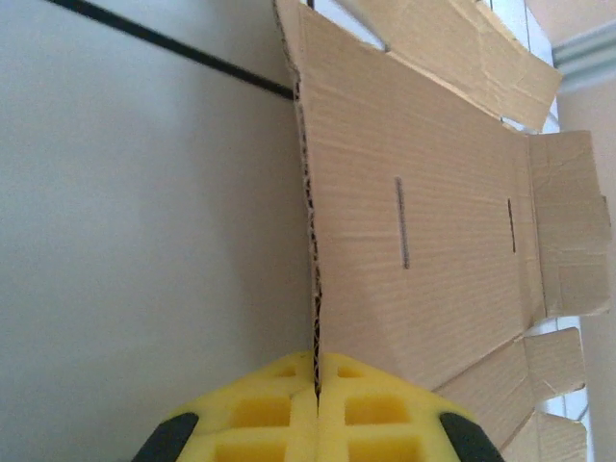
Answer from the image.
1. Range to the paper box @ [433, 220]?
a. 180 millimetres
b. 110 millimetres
a
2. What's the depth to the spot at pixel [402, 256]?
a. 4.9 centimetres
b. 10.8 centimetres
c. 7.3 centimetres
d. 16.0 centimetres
d
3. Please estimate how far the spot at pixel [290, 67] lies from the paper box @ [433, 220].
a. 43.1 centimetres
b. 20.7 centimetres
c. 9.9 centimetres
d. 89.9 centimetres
c
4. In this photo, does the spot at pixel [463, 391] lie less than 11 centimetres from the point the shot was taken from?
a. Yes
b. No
b
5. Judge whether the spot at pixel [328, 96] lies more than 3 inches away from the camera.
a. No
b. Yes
b
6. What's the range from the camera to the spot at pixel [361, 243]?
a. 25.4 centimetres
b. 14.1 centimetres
b
